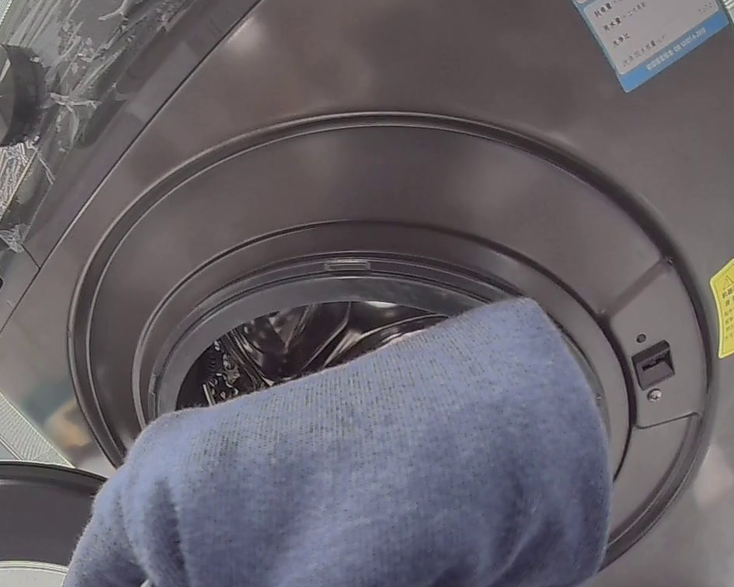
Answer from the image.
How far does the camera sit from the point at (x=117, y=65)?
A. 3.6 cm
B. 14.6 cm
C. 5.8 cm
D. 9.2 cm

B.

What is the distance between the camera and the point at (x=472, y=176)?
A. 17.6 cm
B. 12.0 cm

A.

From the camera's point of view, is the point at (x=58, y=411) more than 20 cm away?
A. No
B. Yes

B.

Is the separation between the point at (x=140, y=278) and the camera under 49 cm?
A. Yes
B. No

A.

